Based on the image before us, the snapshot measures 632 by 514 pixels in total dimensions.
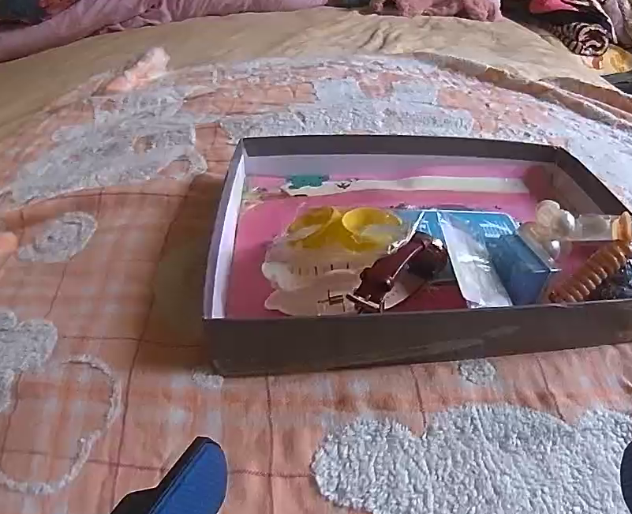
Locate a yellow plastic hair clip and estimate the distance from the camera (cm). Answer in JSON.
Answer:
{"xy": [342, 226], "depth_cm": 27.0}

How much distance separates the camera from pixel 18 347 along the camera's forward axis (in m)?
0.264

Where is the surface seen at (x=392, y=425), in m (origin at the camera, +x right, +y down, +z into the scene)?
(0.036, 0.082, 0.224)

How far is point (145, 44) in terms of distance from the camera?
1060 mm

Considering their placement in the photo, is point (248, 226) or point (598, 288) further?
point (248, 226)

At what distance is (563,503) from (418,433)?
80mm

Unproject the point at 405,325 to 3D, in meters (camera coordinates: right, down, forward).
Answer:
(0.044, 0.034, 0.235)

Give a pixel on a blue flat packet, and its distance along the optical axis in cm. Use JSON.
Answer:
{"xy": [520, 270], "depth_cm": 28.0}

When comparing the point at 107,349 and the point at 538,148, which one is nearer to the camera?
the point at 107,349

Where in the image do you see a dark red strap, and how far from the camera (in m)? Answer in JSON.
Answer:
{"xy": [394, 274], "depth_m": 0.247}

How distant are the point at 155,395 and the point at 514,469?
18.5 cm

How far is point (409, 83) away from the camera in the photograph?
0.696 meters

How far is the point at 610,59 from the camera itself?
4.593ft

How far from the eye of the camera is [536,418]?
0.739ft

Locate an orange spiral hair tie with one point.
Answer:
(595, 270)

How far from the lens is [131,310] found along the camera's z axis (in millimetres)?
289

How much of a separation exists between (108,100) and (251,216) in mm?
412

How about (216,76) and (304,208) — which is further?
(216,76)

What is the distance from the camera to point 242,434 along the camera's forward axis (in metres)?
0.221

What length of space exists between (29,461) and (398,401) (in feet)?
0.653

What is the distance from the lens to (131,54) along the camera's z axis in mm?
982
